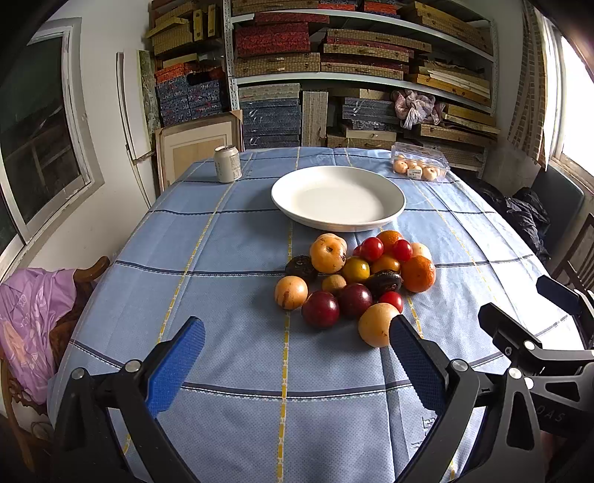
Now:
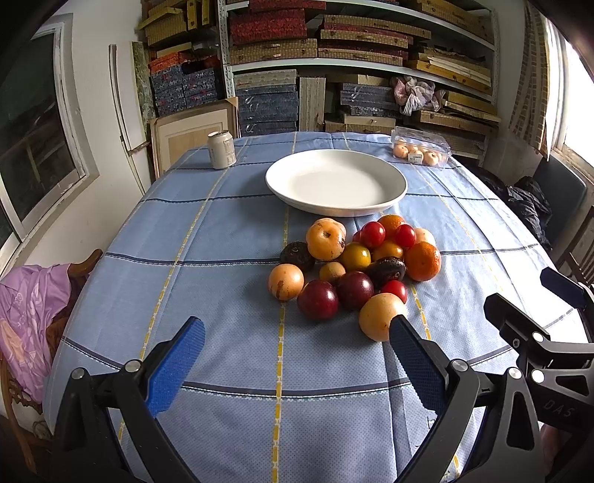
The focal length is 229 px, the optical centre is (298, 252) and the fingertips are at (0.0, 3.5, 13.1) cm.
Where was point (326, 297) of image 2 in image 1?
[328, 306]
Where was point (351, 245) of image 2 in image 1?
[351, 259]
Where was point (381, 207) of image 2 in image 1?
[380, 223]
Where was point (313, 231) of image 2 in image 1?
[317, 246]
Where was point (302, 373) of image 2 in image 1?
[305, 376]
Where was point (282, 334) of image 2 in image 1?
[287, 340]
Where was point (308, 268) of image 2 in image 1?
[311, 280]
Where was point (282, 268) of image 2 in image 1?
[288, 280]
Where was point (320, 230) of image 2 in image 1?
[323, 245]
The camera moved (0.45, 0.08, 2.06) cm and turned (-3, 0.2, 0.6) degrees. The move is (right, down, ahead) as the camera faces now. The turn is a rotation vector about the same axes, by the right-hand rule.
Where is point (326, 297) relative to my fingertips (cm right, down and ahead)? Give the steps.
In image 1: (328, 306)
Lens distortion: small
Without the rotation = (328, 306) rotated by (3, -0.2, -0.6) degrees = (327, 293)
Disparity in y = 293 − 297 = -4 px, too small to triangulate
Depth by eye ≈ 21.1 cm
Right of the camera = (x − centre x) × depth / focal length = (326 − 298) × 21.1 / 229 = 2.6 cm
Down from the camera = (y − centre y) × depth / focal length = (297 − 252) × 21.1 / 229 = 4.1 cm
From the fingertips = (right, down, depth) − fingertips = (2.6, 4.1, 21.1) − (0.0, 3.5, 13.1) = (2.6, 0.6, 8.0) cm
Would closing now pinch that exact spot? no
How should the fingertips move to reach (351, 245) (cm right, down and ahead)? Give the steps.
In image 1: (351, 259)
Lens distortion: small
Without the rotation = (351, 259) rotated by (3, -0.2, -0.6) degrees = (350, 246)
Disparity in x = 350 − 351 = -1 px, too small to triangulate
Depth by eye ≈ 26.1 cm
Right of the camera = (x − centre x) × depth / focal length = (351 − 298) × 26.1 / 229 = 6.0 cm
Down from the camera = (y − centre y) × depth / focal length = (245 − 252) × 26.1 / 229 = -0.8 cm
From the fingertips = (right, down, depth) − fingertips = (6.0, -0.8, 26.1) − (0.0, 3.5, 13.1) = (6.0, -4.3, 13.0) cm
Would closing now pinch that exact spot? no
